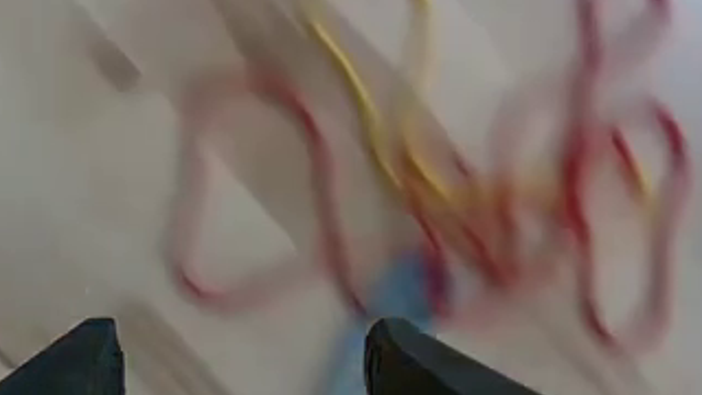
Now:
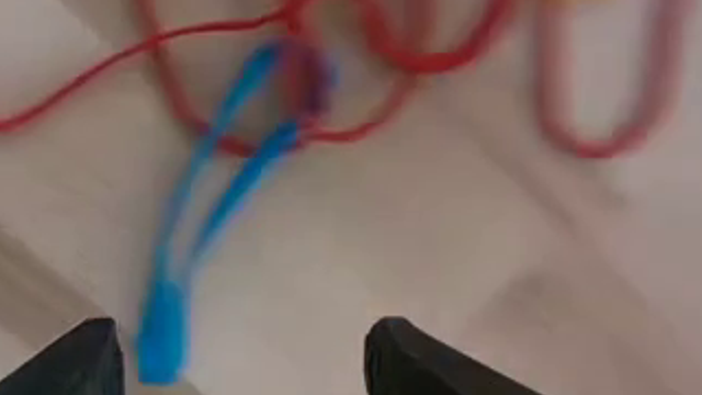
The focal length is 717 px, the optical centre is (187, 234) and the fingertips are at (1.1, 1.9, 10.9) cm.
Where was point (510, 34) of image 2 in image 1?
[563, 259]
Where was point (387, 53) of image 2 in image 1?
[487, 269]
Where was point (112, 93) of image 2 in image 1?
[305, 287]
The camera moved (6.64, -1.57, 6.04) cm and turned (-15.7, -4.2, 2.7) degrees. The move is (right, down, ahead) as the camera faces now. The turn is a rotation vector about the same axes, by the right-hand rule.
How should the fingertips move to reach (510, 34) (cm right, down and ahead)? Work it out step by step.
Same point in image 1: (563, 259)
Lens distortion: small
With the camera's turn undone = (563, 259) rotated by (15.7, 4.2, -2.7) degrees = (643, 35)
Shift in x = 643 - 510 = 133 px
Pixels from centre = 643 - 187 = 456 px
Depth = (focal length × move right - pixels from centre × move ahead) / shift = (717 × 6.64 - 456 × 6.04) / 133 = (4760.88 - 2754.24) / 133 = 2006.64 / 133 = 15.1 cm
Right of the camera = (x - centre x) × depth / focal length = (510 - 187) × 15.1 / 717 = 6.8 cm
Down from the camera = (y - centre y) × depth / focal length = (34 - 234) × 15.1 / 717 = -4.2 cm
Offset = (right, down, depth) - fingertips = (6.8, -4.2, 15.1) - (1.1, 1.9, 10.9) = (5.7, -6.1, 4.2) cm
Between the fingers? no
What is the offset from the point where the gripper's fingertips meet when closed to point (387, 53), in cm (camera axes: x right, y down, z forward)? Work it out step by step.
Same point in image 1: (487, 269)
Lens distortion: small
With the camera's turn undone = (487, 269) rotated by (15.7, 4.2, -2.7) degrees = (557, 51)
Shift in x = 557 - 387 = 170 px
Pixels from centre = 557 - 187 = 370 px
Depth = (focal length × move right - pixels from centre × move ahead) / shift = (717 × 6.64 - 370 × 6.04) / 170 = (4760.88 - 2234.8) / 170 = 2526.08 / 170 = 14.9 cm
Right of the camera = (x - centre x) × depth / focal length = (387 - 187) × 14.9 / 717 = 4.2 cm
Down from the camera = (y - centre y) × depth / focal length = (53 - 234) × 14.9 / 717 = -3.8 cm
Offset = (right, down, depth) - fingertips = (4.2, -3.8, 14.9) - (1.1, 1.9, 10.9) = (3.1, -5.7, 4.0) cm
Between the fingers? no
